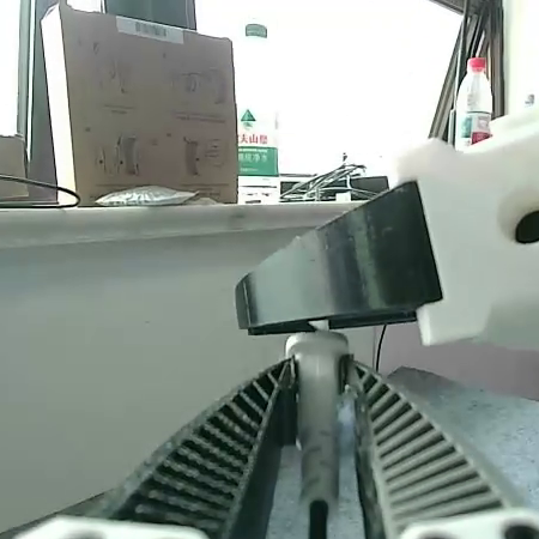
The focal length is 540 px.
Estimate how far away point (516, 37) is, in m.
1.151
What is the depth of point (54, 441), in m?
0.476
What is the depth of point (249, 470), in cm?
9.4
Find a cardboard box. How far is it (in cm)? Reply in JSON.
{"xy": [140, 90], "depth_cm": 55.9}
